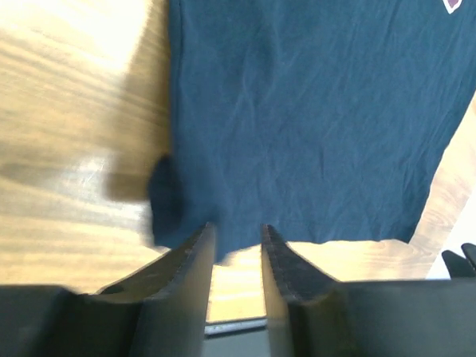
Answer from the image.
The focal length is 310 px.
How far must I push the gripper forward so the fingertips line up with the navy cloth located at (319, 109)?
Roughly 6.0 in ahead of the tips.
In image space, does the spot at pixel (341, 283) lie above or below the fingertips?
The spot at pixel (341, 283) appears below the fingertips in the picture.
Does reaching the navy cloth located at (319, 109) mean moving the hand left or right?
That's right.
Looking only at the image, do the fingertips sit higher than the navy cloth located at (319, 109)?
No.
